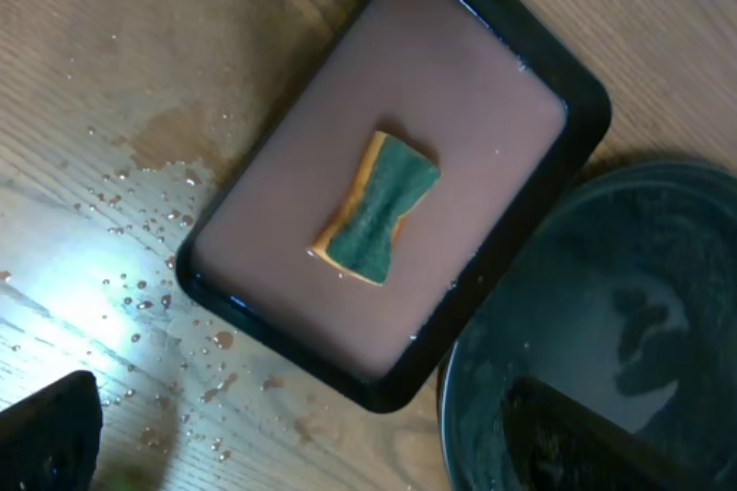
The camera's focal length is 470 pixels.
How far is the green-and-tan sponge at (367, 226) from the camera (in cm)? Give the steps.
Actual size ~ 9.3 cm
Endpoints: (343, 271), (412, 148)
Size in the image = sqrt((412 - 343)**2 + (271 - 148)**2) = 141 px
Distance = focal length * actual size / size in the image = 470 * 9.3 / 141 = 31.0 cm
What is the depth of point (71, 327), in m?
0.306
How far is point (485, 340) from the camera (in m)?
0.362
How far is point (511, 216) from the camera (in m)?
0.352
